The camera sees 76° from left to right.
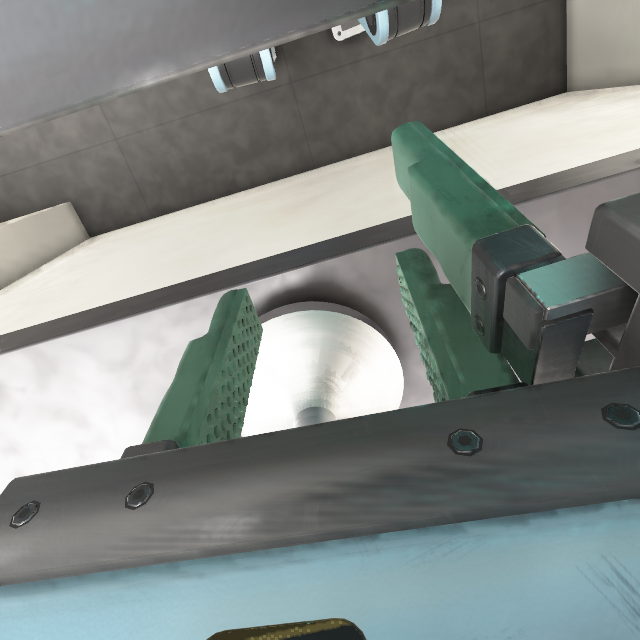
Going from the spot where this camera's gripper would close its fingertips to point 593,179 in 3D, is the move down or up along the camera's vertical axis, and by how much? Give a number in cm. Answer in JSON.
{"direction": "up", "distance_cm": 6.9}

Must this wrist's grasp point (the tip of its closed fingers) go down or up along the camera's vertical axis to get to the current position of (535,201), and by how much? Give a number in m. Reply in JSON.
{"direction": "up", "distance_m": 0.056}

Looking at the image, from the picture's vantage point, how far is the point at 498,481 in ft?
0.169

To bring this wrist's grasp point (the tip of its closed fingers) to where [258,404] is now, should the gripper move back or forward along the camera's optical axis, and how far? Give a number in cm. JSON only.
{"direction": "forward", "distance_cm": 7.9}

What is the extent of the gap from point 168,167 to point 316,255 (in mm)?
940

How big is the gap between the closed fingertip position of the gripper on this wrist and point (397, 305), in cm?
11.0

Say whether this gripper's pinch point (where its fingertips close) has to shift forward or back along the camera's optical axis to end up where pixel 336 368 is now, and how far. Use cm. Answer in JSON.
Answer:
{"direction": "forward", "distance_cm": 7.0}

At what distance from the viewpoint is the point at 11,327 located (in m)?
0.498

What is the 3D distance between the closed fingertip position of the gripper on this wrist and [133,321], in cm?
15.0

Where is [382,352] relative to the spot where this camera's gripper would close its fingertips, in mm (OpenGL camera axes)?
(33, -28, -78)

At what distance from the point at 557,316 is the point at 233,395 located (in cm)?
8.4

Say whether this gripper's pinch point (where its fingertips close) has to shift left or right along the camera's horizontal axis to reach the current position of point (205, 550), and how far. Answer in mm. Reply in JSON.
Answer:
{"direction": "left", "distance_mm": 17}

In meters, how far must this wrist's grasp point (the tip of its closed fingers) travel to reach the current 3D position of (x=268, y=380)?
0.089

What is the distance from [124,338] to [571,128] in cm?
68.4

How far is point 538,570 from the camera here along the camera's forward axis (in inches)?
1.65

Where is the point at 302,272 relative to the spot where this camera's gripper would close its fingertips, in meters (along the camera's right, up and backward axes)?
(-0.012, 0.018, -0.087)

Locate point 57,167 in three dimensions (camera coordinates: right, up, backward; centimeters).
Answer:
(-65.6, 38.1, -101.9)

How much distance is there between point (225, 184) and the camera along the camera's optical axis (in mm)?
1059

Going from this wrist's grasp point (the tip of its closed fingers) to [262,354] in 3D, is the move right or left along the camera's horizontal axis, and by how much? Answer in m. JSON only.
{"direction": "left", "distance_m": 0.033}

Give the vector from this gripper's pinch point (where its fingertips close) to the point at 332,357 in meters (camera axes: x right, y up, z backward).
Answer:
(0.005, -0.030, -0.069)
